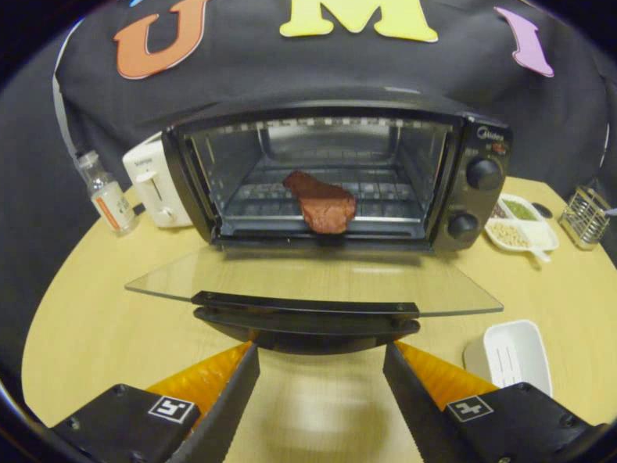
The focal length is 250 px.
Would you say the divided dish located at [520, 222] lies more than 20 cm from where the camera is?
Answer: yes
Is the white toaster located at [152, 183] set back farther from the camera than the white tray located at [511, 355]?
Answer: yes
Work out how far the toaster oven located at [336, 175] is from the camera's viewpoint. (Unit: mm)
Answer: 380 mm
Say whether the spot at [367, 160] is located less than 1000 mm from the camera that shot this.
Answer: yes
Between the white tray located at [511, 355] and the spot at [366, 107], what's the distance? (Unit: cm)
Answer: 29.0 cm
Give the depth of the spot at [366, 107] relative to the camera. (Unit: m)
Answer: 0.178 m
